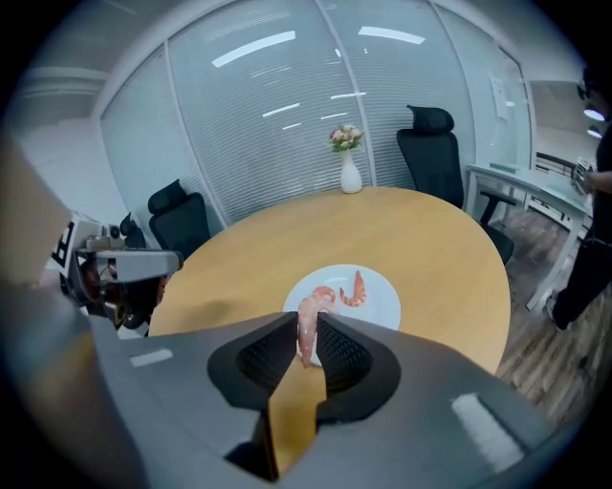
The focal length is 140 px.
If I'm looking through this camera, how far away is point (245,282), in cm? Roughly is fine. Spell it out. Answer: Twenty-nine centimetres
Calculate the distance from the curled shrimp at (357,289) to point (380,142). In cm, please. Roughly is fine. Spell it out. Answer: Ninety-six centimetres
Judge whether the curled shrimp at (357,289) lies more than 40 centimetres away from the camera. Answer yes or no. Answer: No
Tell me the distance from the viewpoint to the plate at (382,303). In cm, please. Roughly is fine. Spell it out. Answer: Sixteen centimetres
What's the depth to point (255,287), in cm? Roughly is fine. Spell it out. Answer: Twenty-six centimetres
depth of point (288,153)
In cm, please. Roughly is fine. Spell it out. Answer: Seventy-nine centimetres
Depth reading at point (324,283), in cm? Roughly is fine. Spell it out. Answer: Twenty-two centimetres
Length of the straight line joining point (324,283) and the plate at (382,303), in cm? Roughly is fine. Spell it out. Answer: Nine centimetres
